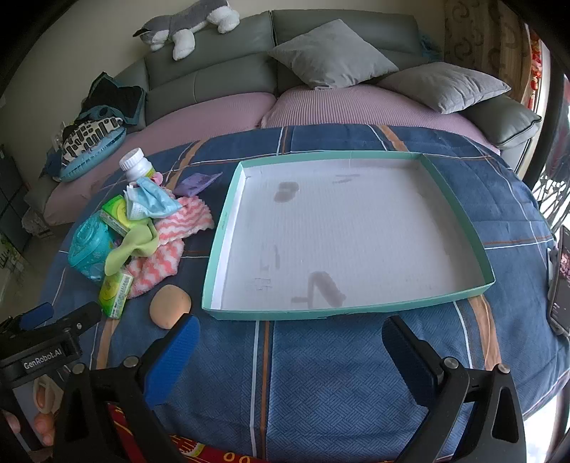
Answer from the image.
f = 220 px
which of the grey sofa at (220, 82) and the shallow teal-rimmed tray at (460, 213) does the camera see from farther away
The grey sofa.

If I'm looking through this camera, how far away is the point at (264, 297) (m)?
0.209 metres.

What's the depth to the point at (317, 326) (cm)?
18.3 centimetres.

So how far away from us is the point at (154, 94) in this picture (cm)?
81.9 centimetres.

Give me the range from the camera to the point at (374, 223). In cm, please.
24.1 centimetres.

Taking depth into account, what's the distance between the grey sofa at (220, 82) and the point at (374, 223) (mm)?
1031 millimetres.

